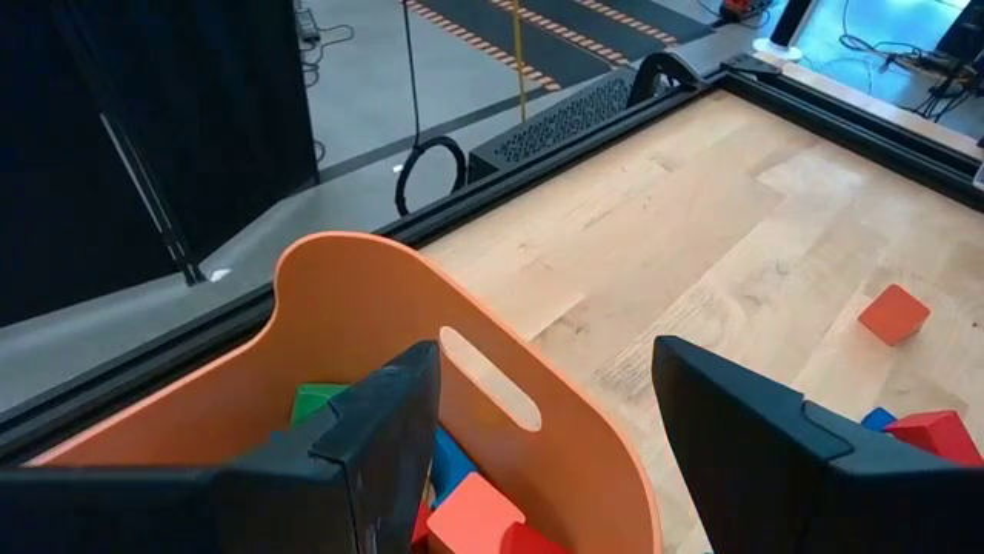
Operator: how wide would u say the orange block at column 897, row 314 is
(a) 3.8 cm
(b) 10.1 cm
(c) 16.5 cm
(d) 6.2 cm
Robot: a
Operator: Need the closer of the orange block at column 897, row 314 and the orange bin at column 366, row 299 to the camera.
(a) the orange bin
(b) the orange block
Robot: a
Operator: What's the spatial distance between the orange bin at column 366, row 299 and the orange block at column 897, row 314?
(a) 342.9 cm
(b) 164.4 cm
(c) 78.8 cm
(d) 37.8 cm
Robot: d
